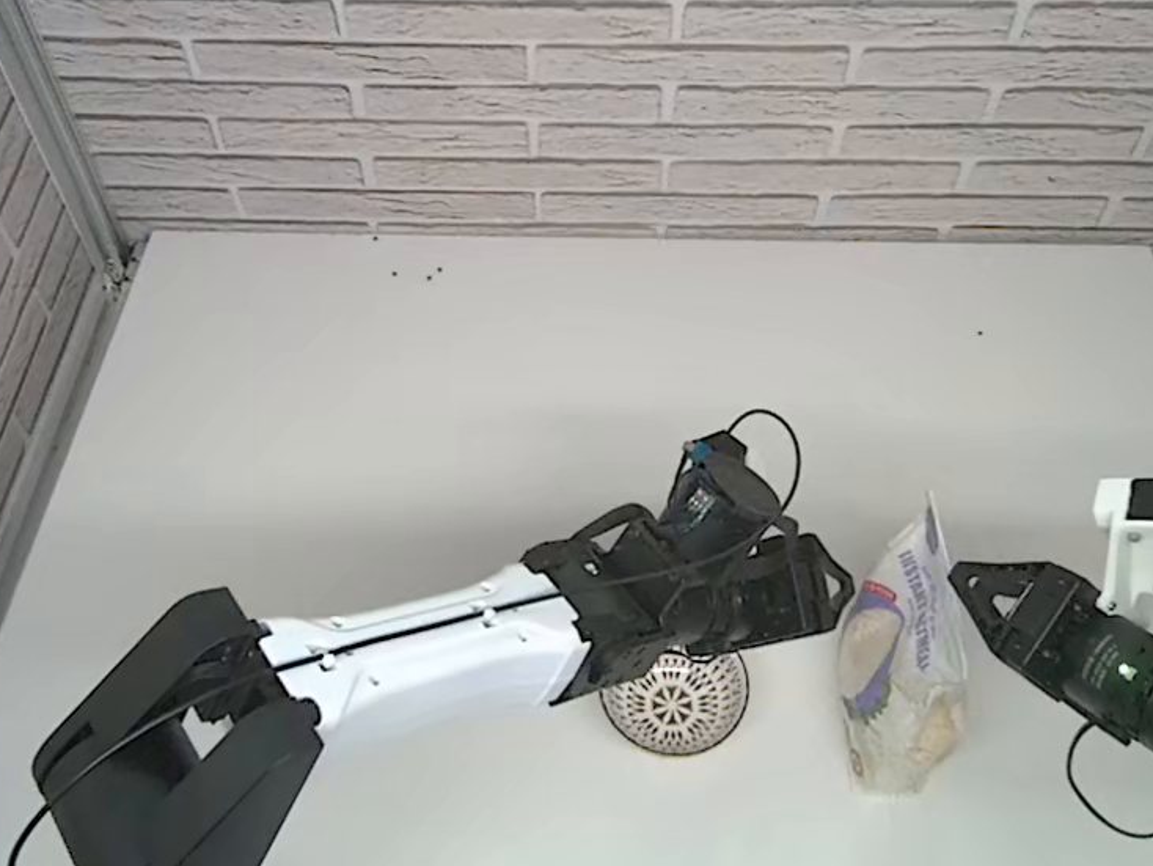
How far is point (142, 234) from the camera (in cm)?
124.5
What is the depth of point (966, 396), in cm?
116.2
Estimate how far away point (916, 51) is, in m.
1.069
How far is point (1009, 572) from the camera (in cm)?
70.9
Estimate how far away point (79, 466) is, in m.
1.084
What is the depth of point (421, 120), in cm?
113.3
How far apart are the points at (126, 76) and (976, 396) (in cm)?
89.8
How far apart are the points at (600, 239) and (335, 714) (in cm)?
82.2
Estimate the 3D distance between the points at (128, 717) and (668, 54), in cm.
78.5
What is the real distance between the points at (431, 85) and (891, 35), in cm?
43.6
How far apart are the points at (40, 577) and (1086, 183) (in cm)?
108.5
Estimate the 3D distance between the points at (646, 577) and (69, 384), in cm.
76.6
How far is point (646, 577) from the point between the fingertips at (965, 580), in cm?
23.6
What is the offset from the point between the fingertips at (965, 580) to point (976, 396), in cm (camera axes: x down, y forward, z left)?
-11.1, 40.7, -14.3
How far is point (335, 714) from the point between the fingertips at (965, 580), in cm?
45.2
